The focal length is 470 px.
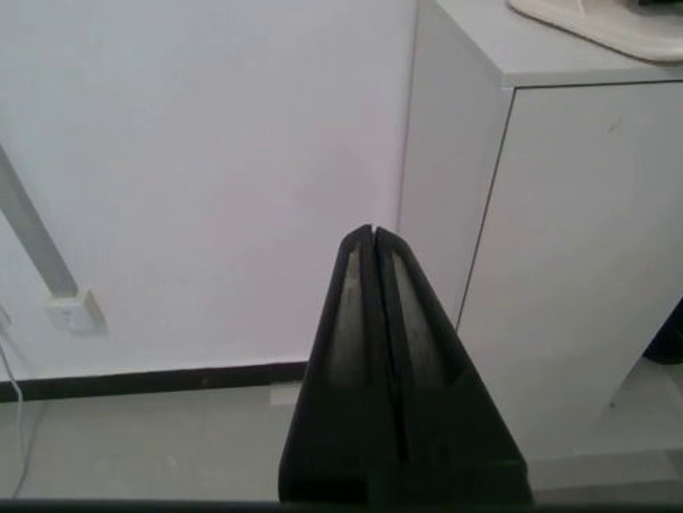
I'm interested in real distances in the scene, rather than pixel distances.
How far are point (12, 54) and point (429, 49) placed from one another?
1.760ft

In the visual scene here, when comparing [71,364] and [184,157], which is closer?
[184,157]

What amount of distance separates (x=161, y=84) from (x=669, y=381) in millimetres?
1088

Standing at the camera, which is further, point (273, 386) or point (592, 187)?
point (273, 386)

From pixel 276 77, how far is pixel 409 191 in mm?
250

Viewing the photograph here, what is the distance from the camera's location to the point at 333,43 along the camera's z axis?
626mm

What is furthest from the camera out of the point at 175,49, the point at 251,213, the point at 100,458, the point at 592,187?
the point at 100,458

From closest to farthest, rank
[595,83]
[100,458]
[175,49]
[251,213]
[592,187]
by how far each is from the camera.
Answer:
1. [595,83]
2. [592,187]
3. [175,49]
4. [251,213]
5. [100,458]

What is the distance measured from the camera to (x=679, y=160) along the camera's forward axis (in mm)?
413

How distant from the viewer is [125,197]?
0.75 m

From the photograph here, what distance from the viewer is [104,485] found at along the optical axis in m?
0.95

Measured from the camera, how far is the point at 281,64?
639 millimetres

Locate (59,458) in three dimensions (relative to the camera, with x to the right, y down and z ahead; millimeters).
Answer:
(-614, 437, 990)

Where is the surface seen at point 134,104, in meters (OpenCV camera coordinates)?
(-0.293, -0.215, 0.655)

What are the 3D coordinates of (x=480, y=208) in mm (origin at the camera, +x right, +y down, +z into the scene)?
(126, -44, 427)

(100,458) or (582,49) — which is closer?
(582,49)

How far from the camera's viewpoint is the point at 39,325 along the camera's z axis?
0.93 meters

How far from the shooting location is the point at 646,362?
3.195 ft

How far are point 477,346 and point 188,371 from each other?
0.72 metres

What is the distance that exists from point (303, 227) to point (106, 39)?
0.40 metres

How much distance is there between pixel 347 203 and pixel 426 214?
203 mm

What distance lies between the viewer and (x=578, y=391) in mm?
680

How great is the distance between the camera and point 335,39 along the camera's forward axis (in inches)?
24.51
